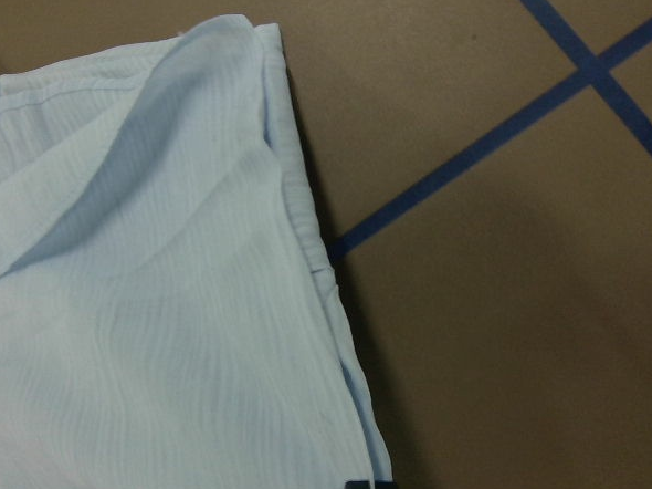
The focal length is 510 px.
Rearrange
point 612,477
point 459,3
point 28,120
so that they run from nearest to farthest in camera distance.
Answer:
point 612,477 < point 459,3 < point 28,120

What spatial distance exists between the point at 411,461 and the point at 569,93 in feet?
0.661

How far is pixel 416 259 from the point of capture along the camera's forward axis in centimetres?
26.6

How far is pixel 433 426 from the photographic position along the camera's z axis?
0.851 feet

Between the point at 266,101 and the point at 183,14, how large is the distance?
0.093 m

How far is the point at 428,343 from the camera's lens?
262mm

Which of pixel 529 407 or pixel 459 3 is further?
pixel 459 3

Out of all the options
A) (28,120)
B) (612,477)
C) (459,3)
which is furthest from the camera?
(28,120)

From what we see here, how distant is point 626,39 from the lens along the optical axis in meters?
0.247

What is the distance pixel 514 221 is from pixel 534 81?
7.2 cm

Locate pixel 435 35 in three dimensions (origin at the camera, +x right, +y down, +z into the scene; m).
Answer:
(0.059, -0.112, 0.273)

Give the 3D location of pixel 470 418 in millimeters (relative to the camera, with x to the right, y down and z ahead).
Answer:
(72, 86, 255)

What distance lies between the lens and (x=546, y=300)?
24.9 cm

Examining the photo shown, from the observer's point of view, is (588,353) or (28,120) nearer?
(588,353)

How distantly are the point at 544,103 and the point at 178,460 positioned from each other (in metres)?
0.246

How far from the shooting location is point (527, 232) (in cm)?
25.3

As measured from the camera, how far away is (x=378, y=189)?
0.899ft

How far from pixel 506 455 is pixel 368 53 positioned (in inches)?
8.67

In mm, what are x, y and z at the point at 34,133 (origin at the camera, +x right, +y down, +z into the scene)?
(-170, -65, 298)

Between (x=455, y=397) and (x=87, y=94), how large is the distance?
0.264 metres

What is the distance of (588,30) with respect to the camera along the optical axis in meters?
0.252

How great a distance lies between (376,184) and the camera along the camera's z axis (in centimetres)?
27.5
